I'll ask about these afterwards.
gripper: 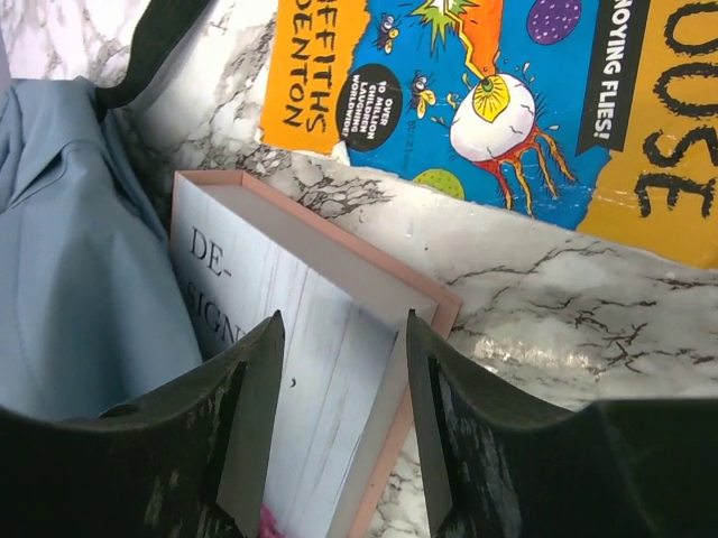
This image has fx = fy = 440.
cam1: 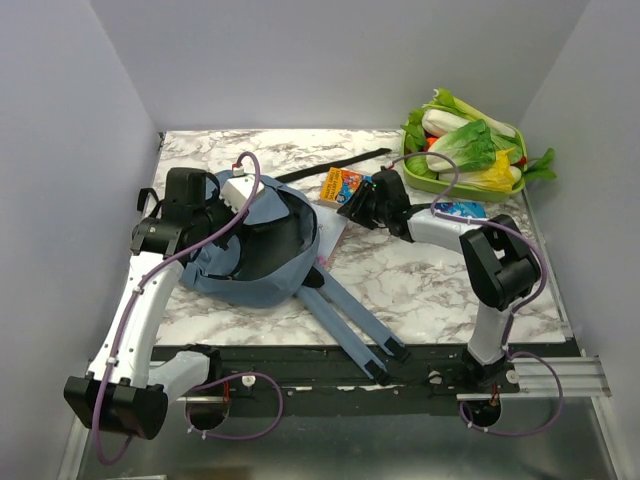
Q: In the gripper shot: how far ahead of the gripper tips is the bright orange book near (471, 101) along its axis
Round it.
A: 5 cm
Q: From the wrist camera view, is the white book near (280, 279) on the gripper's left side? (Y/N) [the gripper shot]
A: Y
